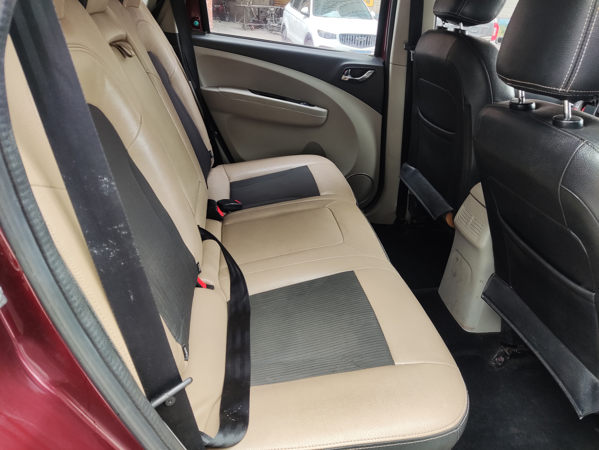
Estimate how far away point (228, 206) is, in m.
1.349
